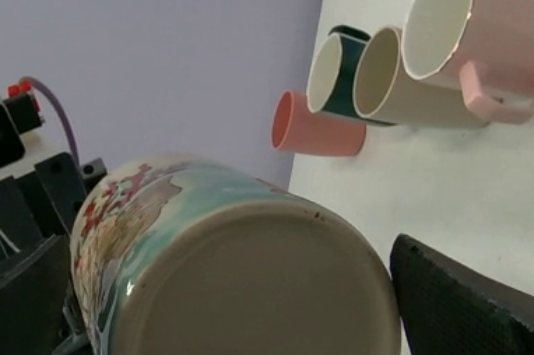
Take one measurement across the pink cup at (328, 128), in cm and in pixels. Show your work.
Physical size ≈ 12.1 cm
Endpoints: (274, 118), (365, 136)
Size in pixels = √((365 − 274)² + (136 − 118)²) = 93 px
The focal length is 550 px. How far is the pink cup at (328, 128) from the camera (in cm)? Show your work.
Distance = focal length × physical size ÷ size in pixels = 550 × 12.1 ÷ 93 = 71.6 cm
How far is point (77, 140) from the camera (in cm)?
91.9
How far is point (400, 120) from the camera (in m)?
0.459
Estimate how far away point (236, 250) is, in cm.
11.9
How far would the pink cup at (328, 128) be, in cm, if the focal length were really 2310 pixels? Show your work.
Distance = focal length × physical size ÷ size in pixels = 2310 × 12.1 ÷ 93 = 300.5 cm
